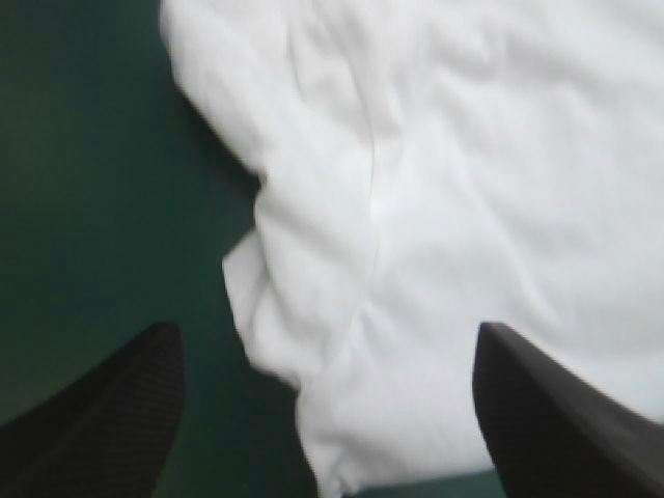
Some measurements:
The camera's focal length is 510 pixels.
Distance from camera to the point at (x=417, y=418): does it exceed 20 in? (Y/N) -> N
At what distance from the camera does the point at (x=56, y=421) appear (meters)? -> 0.077 m
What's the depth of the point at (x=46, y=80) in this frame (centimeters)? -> 25.4 cm
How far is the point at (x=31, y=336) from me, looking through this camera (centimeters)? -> 23.0 cm
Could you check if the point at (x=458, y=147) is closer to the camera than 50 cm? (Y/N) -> Y
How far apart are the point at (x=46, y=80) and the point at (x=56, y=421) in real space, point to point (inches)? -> 8.9 in
